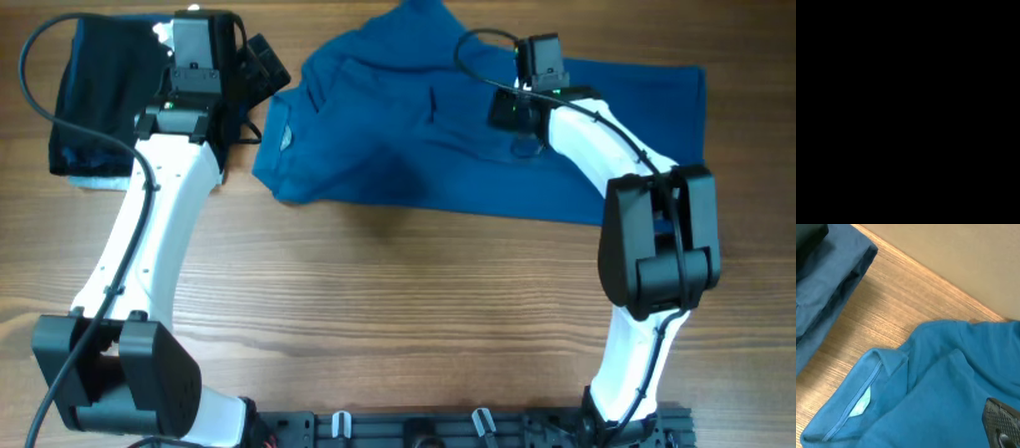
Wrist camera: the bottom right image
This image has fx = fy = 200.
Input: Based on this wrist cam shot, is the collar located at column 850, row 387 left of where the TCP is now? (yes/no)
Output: yes
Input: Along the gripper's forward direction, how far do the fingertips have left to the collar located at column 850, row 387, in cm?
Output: 15.5
